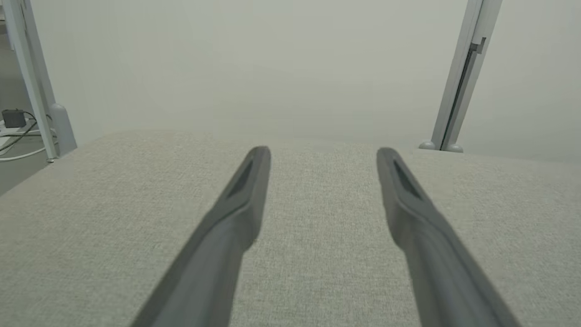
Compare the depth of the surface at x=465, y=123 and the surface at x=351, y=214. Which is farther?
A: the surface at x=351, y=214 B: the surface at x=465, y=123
B: the surface at x=465, y=123
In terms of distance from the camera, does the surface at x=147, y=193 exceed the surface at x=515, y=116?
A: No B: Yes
A: No
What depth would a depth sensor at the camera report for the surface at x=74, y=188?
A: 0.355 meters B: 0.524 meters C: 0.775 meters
A: 0.355 meters
